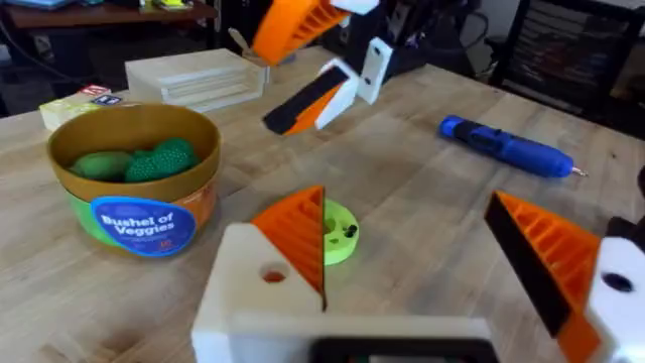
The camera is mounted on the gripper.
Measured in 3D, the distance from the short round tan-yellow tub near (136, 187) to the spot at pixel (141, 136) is 137 mm.
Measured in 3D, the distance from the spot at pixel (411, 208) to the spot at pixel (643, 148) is 605 mm.
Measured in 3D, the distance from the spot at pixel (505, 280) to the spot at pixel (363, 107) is 410 mm.
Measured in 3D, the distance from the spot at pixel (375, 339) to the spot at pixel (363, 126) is 571 mm.
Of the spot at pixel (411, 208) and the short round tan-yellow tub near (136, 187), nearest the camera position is the short round tan-yellow tub near (136, 187).
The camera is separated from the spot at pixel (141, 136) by 391 mm.
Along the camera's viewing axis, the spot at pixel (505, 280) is 389 mm out.
